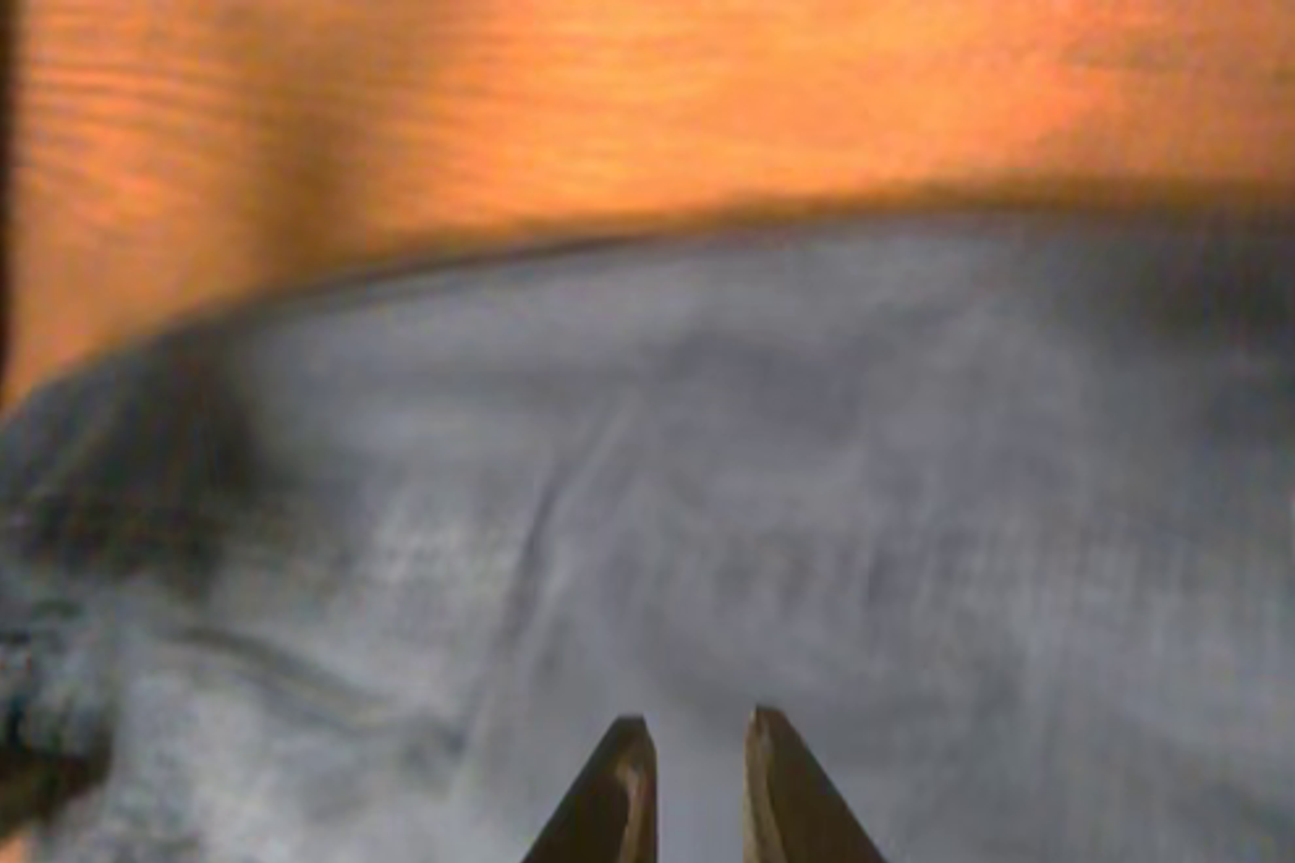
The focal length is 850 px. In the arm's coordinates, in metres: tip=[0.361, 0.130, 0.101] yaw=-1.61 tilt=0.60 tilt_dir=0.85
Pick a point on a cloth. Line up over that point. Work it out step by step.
Cloth: at (964, 472)
Where the gripper would land: (927, 590)
Offset right in the picture ≈ 0.008 m
Offset up in the picture ≈ 0.027 m
Picture right, in the arm's axes = (cos(yaw), sin(yaw)) = (cos(-1.61), sin(-1.61)) = (-0.039, -0.999)
Picture up, in the arm's axes = (-sin(yaw), cos(yaw)) = (0.999, -0.039)
Move = offset right * picture right + offset up * picture up = 0.008 * (-0.039, -0.999) + 0.027 * (0.999, -0.039) = (0.027, -0.009) m
Goal = tip + move = (0.361, 0.130) + (0.027, -0.009) = (0.388, 0.121) m
Distance to move = sqrt(0.027^2 + (-0.009)^2) = 0.028 m
Already lined up (within 0.02 m)? 0.028 >= 0.02, so no
